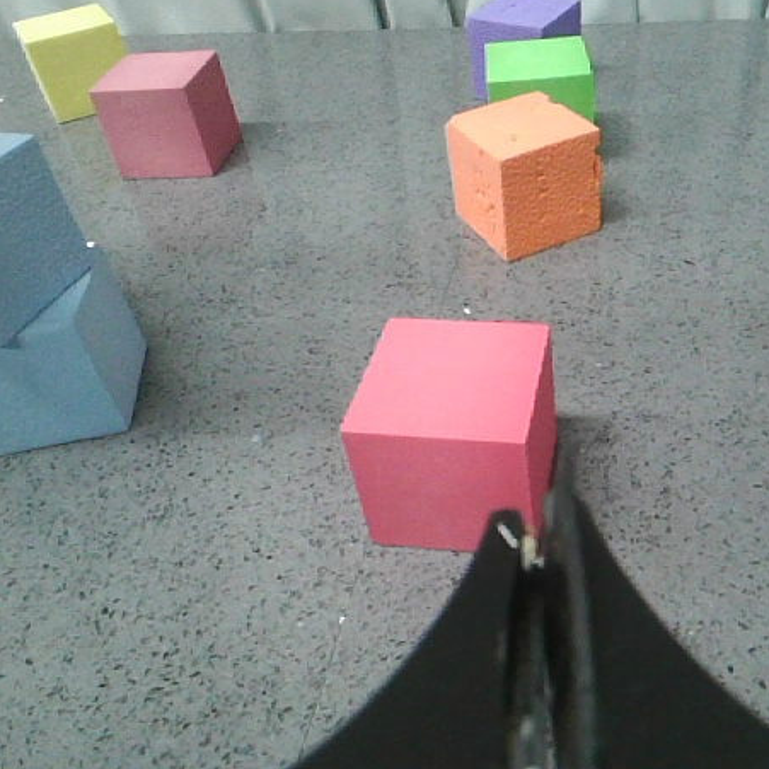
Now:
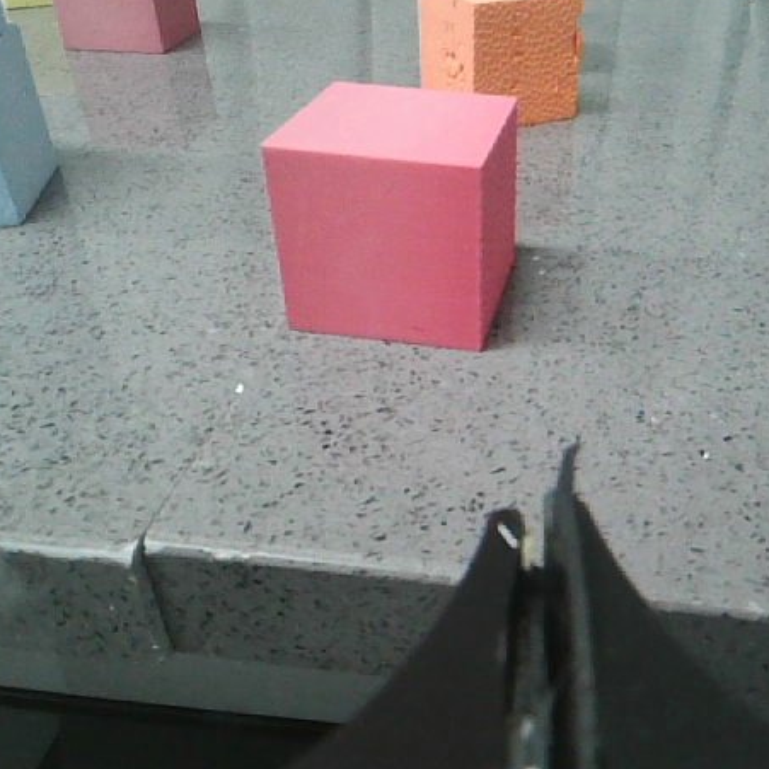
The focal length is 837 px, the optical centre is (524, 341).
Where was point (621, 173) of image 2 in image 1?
[647, 306]
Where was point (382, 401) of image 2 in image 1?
hidden
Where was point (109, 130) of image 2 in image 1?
[183, 293]
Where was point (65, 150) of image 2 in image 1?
[149, 326]
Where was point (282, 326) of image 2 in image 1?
[366, 540]
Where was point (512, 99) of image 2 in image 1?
[545, 328]
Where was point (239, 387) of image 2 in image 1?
[340, 619]
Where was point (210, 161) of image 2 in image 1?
[277, 327]
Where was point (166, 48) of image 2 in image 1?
[215, 170]
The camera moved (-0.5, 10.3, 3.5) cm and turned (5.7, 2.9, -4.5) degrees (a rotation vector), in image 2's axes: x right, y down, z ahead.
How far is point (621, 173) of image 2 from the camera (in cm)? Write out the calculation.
In image 1: (647, 306)
Lens distortion: small
With the camera's turn undone = (647, 306) rotated by (-5.7, -2.9, 4.5) degrees = (603, 397)
Shift in y = 397 − 173 = 224 px
Pixels from centre = 397 − 341 = 56 px
Depth = (focal length × move down − pixels from centre × move ahead) ÷ shift = (837 × 10.3 − 56 × 3.5) ÷ 224 = (8621.1 − 196) ÷ 224 = 8425.1 ÷ 224 = 37.6 cm
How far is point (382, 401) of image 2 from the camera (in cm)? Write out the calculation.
In image 1: hidden, so can't triangulate
Depth ≈ 23.5 cm
